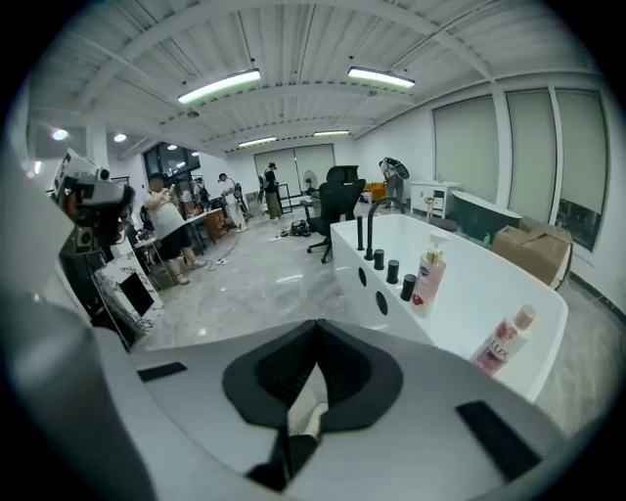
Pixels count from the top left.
Find the depth of the spot at pixel [403, 303]. (Unit: centimeters)
42.5 centimetres.
camera-to-spot at pixel [268, 229] minus camera-to-white pump bottle seen at [424, 277]? (Unit: centimeters)
313.6 centimetres.
Which of the spot at pixel [326, 313] and the spot at pixel [401, 293] is the camera farther from?
The spot at pixel [326, 313].
In the actual world, the spot at pixel [380, 273] is how far from the white pump bottle seen at [424, 277]? (Unit: centimeters)
27.0 centimetres.
Say the depth of the spot at pixel [380, 273]. (Unit: centimeters)
58.0 centimetres.
Give the depth of the spot at pixel [410, 227] relative to the camera. (Unit: centimeters)
113.2 centimetres.
i need the depth for the spot at pixel [436, 156]
(Unit: centimeters)
238.7 centimetres.
In the actual world, the spot at pixel [326, 313] is how far from the spot at pixel [403, 303]? (Unit: centimeters)
80.5 centimetres.
